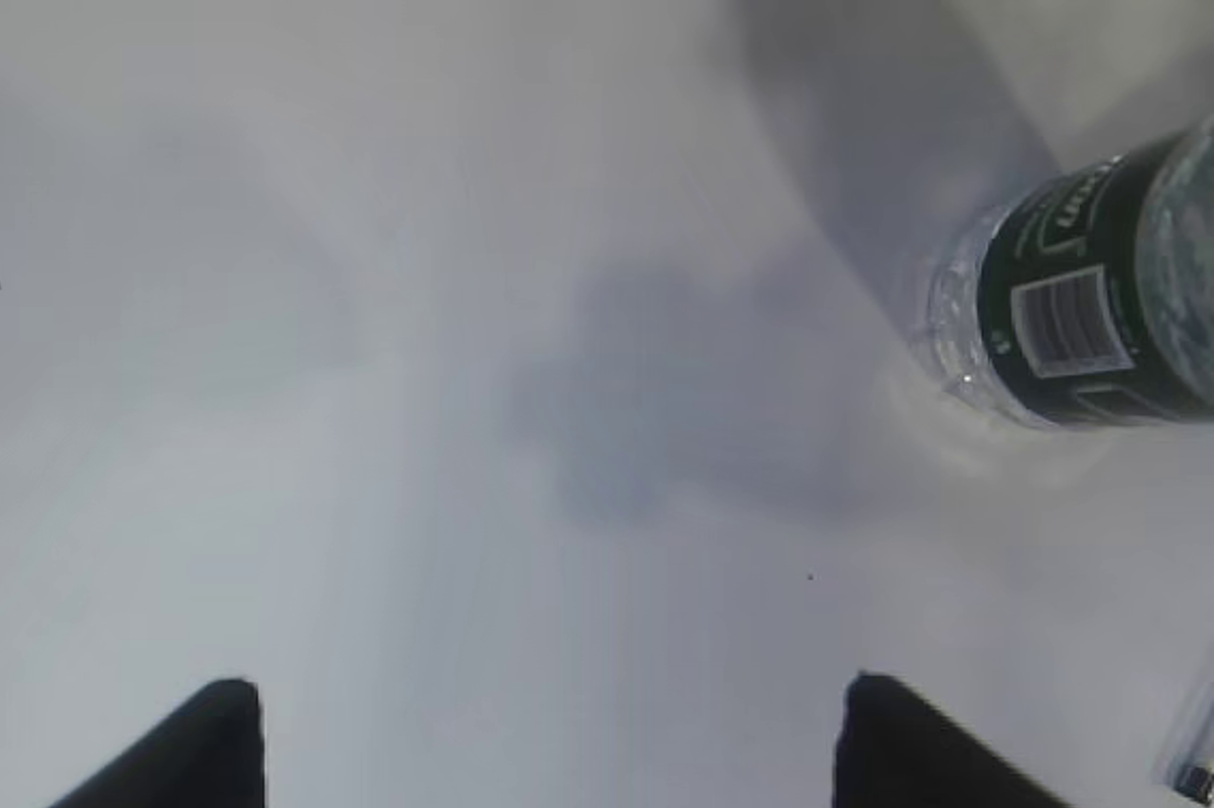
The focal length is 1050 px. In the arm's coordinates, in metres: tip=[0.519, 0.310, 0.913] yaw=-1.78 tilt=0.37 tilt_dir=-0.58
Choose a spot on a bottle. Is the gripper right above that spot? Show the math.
Bottle: at (1069, 308)
Spot straight below the gripper: (464, 593)
Error right in the image ≈ 0.116 m
Error up in the image ≈ 0.065 m
Image right, in the arm's axes = (cos(yaw), sin(yaw)) = (cos(-1.78), sin(-1.78)) = (-0.208, -0.978)
Image up, in the arm's axes = (-sin(yaw), cos(yaw)) = (0.978, -0.208)
Move = error right × image right + error up × image up = 0.116 × (-0.208, -0.978) + 0.065 × (0.978, -0.208) = (0.039, -0.127) m
New position = tip + move = (0.519, 0.310) + (0.039, -0.127) = (0.558, 0.183) m
Length of the move = √(0.039² + (-0.127)²) = 0.133 m
Lined up (within 0.02 m)? 0.133 ≥ 0.02, so no
